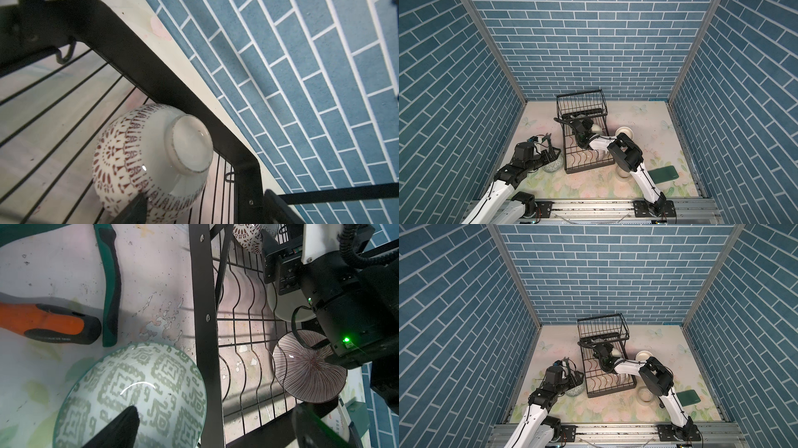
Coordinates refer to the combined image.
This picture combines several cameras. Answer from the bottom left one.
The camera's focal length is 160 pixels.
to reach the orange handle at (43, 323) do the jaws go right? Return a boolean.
false
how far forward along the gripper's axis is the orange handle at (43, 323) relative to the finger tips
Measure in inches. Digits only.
2.2
